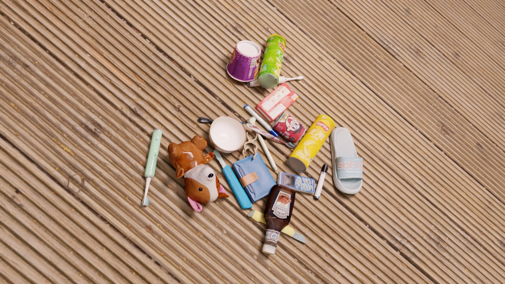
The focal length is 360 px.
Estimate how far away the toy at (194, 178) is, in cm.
99.0
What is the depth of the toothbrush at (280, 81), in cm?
126.4
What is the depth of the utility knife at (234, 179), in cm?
106.6
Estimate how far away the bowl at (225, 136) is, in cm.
108.8
